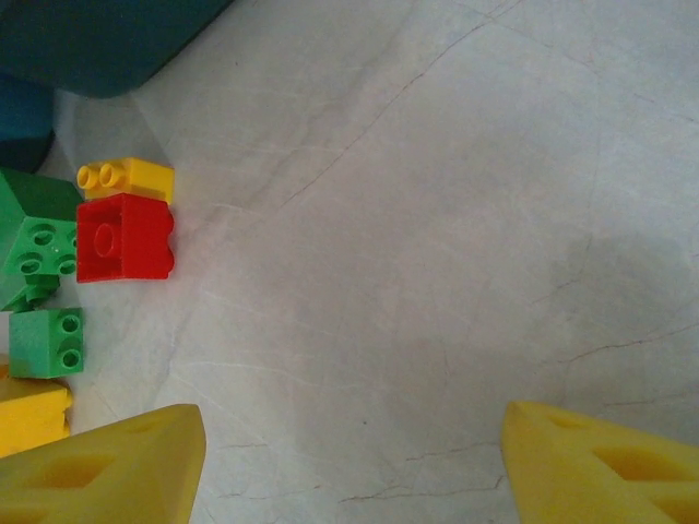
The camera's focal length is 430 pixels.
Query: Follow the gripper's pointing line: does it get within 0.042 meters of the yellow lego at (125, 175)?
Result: no
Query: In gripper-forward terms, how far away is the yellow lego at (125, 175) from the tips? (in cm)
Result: 9.3 centimeters
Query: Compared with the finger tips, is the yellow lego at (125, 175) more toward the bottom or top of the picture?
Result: top
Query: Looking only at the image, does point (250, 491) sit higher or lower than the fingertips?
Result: lower
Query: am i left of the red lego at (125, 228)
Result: no
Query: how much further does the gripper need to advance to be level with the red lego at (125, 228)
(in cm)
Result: 7.5 centimeters
